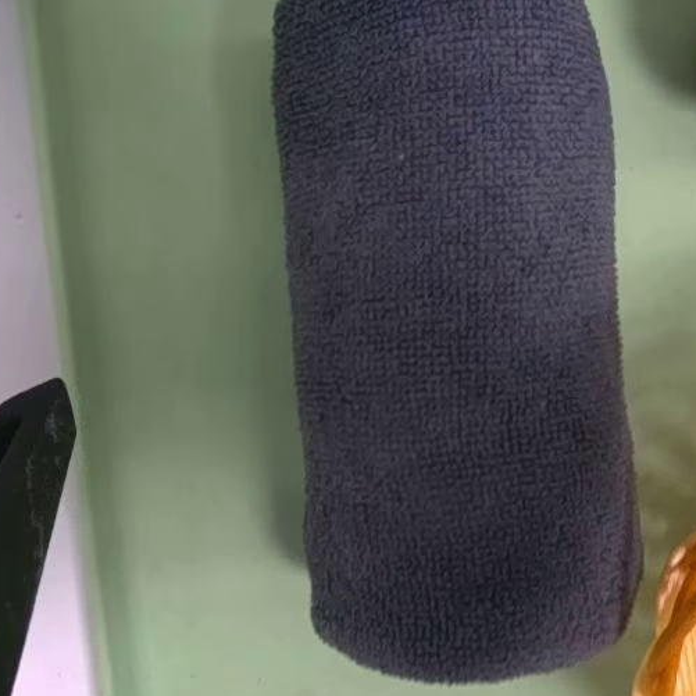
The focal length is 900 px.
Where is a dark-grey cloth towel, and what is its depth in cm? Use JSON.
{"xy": [442, 116], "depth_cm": 13.1}
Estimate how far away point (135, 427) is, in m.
0.191
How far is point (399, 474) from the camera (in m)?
0.143
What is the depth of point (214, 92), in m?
0.177
